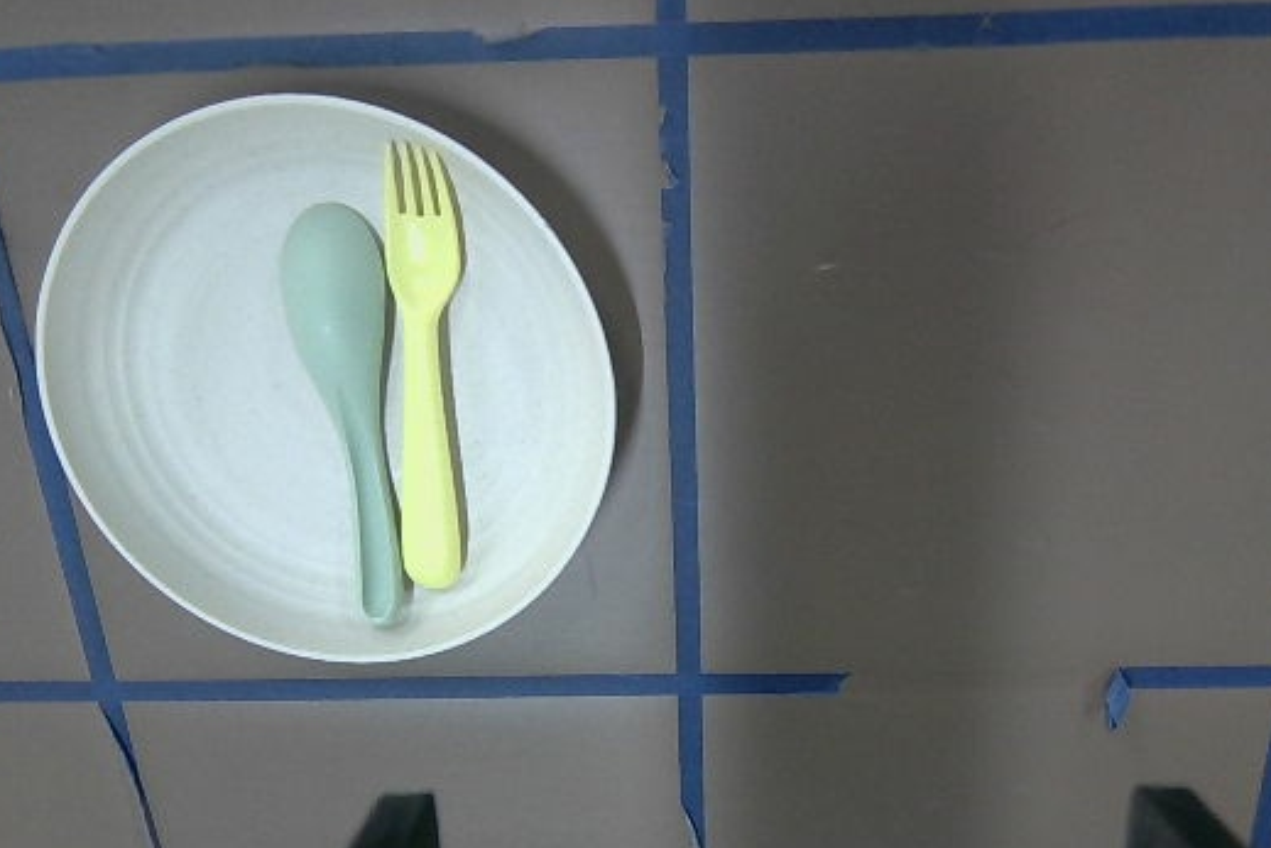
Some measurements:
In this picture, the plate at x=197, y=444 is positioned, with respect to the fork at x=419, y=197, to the left.
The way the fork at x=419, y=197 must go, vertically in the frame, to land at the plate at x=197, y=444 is down.
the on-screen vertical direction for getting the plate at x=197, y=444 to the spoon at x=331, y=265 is up
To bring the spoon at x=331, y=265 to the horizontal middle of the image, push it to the right.
